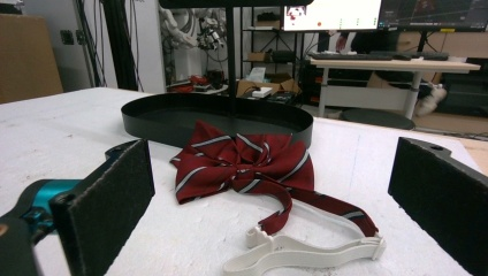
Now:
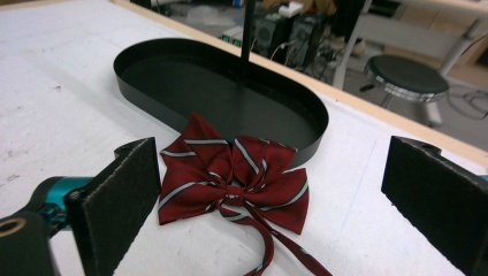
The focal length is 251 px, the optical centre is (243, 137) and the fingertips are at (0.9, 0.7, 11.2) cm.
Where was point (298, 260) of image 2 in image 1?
[317, 208]
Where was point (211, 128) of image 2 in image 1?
[214, 128]
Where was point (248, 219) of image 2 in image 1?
[261, 182]
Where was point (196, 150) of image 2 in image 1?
[203, 150]
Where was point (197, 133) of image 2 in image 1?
[202, 137]
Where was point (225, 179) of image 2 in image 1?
[234, 162]
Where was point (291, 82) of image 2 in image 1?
[276, 104]
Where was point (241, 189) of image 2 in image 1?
[250, 165]
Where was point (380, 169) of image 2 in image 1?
[370, 150]
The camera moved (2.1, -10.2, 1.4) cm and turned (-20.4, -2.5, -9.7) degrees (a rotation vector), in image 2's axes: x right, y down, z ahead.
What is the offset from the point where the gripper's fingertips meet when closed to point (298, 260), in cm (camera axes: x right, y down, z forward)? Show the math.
Match in image 1: (317, 208)
Lens distortion: small
Without the rotation = (317, 208) rotated by (20.4, 2.5, 9.7) degrees = (320, 129)
Shift in y = 129 - 260 = -131 px
Pixels from centre = 129 - 137 = -8 px
Depth = (focal length * move down - pixels from centre * move ahead) / shift = (251 * (-10.2) - (-8) * 1.4) / (-131) = (-2560.2 - (-11.2)) / (-131) = -2549 / (-131) = 19.5 cm
Right of the camera = (x - centre x) * depth / focal length = (298 - 243) * 19.5 / 251 = 4.3 cm
Down from the camera = (y - centre y) * depth / focal length = (260 - 137) * 19.5 / 251 = 9.6 cm
Offset = (right, down, depth) - fingertips = (4.3, 9.6, 19.5) - (0.9, 0.7, 11.2) = (3.4, 8.9, 8.3) cm
Between the fingers? no
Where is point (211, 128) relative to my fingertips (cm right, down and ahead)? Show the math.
Match in image 1: (214, 128)
Lens distortion: small
Without the rotation = (214, 128) rotated by (20.4, 2.5, 9.7) degrees = (233, 30)
Shift in y = 30 - 128 = -98 px
Pixels from centre = 30 - 137 = -107 px
Depth = (focal length * move down - pixels from centre * move ahead) / shift = (251 * (-10.2) - (-107) * 1.4) / (-98) = (-2560.2 - (-149.8)) / (-98) = -2410.4 / (-98) = 24.6 cm
Right of the camera = (x - centre x) * depth / focal length = (211 - 243) * 24.6 / 251 = -3.1 cm
Down from the camera = (y - centre y) * depth / focal length = (128 - 137) * 24.6 / 251 = -0.9 cm
Offset = (right, down, depth) - fingertips = (-3.1, -0.9, 24.6) - (0.9, 0.7, 11.2) = (-4.0, -1.6, 13.4) cm
Between the fingers? no
